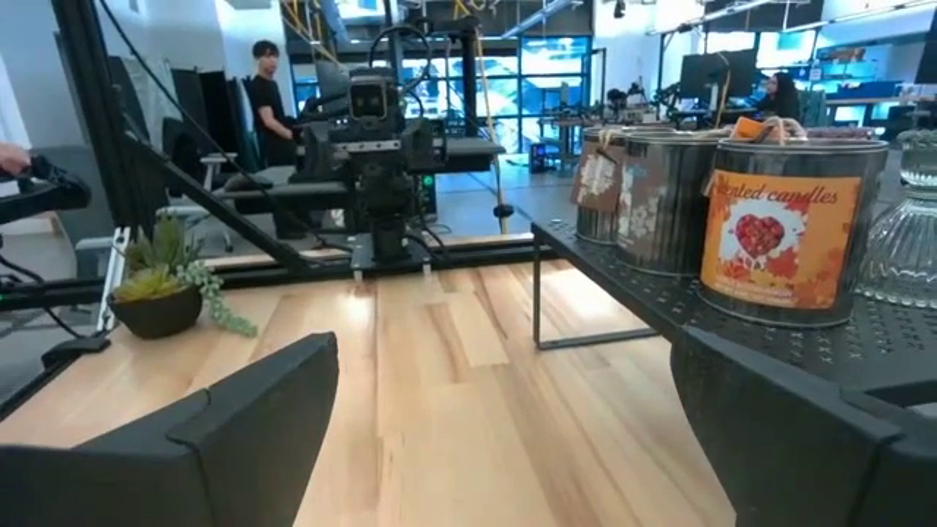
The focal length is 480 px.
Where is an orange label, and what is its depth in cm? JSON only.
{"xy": [779, 226], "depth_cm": 23.3}
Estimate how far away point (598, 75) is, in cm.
463.5
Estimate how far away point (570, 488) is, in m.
0.32
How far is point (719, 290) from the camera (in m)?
0.26
